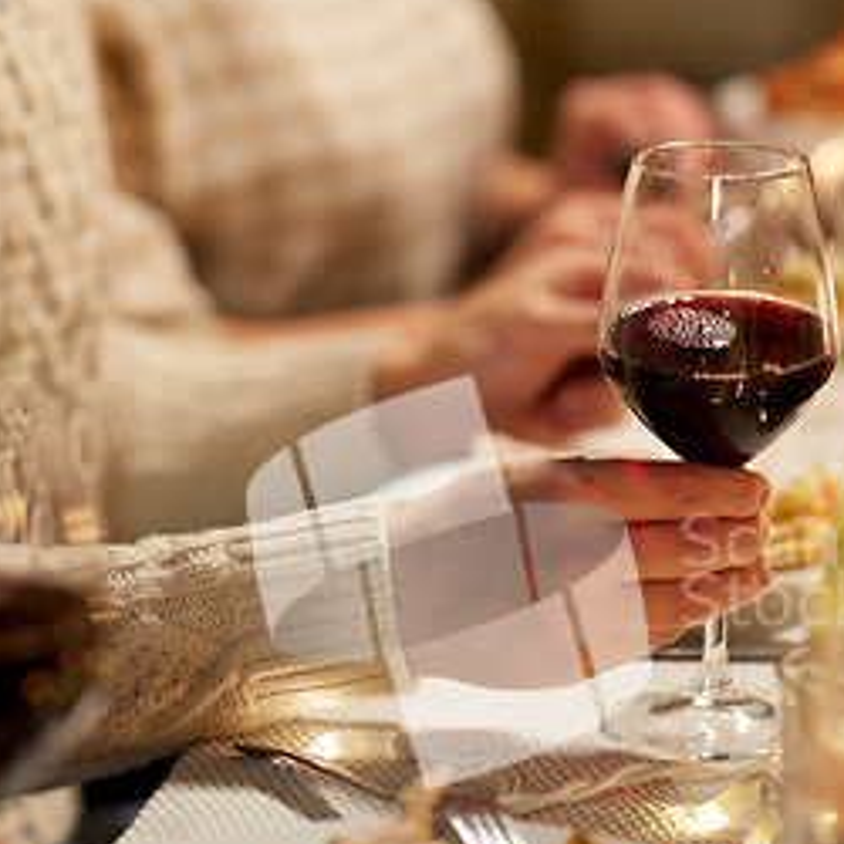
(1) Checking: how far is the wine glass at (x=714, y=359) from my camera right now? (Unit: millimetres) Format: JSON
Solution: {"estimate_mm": 976}
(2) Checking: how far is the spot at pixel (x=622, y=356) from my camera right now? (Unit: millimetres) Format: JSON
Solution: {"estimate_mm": 1003}
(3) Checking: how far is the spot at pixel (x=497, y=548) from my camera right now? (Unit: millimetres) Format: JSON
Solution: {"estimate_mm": 1001}
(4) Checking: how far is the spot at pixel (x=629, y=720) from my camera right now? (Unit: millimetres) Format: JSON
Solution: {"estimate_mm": 1010}
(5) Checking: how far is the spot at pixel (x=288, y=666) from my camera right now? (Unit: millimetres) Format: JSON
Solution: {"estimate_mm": 1003}
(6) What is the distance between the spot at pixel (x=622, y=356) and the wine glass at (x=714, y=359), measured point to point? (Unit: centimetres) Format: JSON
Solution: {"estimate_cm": 4.6}
